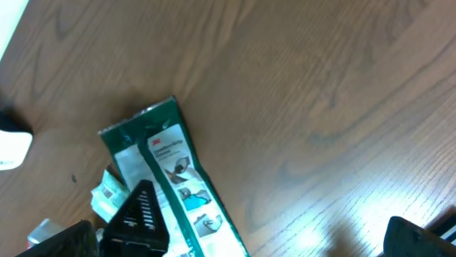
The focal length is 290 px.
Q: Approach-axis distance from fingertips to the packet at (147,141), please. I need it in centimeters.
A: 35.1
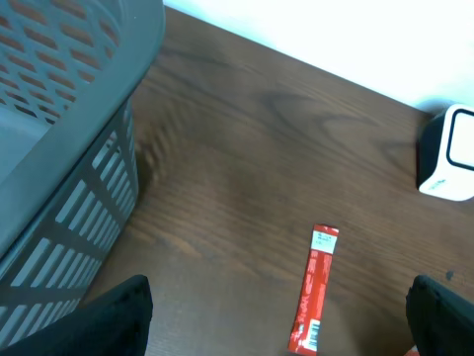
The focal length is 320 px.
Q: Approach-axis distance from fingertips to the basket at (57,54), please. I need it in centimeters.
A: 19.4
